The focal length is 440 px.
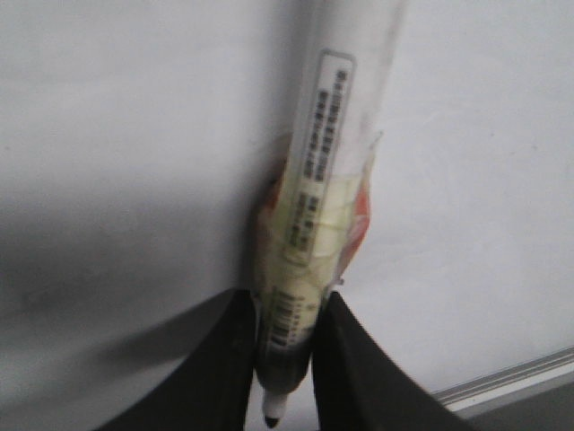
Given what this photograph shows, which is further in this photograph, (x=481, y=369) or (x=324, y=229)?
(x=481, y=369)

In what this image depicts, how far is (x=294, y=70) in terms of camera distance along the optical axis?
97 mm

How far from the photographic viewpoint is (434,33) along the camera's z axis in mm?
101

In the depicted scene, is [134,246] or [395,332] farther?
[395,332]

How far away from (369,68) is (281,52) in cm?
2.3

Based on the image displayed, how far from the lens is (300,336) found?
0.098 meters

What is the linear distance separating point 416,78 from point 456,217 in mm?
48

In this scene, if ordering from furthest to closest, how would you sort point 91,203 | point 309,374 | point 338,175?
point 309,374 > point 91,203 > point 338,175

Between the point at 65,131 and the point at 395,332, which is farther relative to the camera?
the point at 395,332

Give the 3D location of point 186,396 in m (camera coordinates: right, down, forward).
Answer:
(-0.015, 0.031, 0.069)

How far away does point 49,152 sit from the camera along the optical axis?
95 mm

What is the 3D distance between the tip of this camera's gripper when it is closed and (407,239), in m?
0.045

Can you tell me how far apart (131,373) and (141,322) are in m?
0.021

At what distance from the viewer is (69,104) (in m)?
0.091

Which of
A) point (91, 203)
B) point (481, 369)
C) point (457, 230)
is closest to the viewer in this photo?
point (91, 203)

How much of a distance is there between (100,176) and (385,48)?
0.220ft

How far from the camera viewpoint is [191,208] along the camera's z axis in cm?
11.0

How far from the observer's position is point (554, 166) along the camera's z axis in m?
0.131

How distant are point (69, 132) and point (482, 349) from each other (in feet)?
0.536

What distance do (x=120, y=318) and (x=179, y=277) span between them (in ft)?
0.067

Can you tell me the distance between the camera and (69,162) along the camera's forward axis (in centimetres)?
9.8

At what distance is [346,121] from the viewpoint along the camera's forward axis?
0.264ft

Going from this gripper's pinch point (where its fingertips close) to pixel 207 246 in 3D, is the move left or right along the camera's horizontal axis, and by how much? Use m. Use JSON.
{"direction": "left", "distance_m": 0.021}

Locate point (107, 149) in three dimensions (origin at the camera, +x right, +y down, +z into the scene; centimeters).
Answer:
(-4.0, -1.1, 9.8)

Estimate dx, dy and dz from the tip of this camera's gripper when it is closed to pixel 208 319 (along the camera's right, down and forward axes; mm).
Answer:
(-23, 3, 14)

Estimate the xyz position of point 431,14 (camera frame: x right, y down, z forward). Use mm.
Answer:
(32, -41, 99)

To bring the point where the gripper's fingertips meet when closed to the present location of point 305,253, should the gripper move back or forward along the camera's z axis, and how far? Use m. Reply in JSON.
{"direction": "back", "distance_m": 0.027}
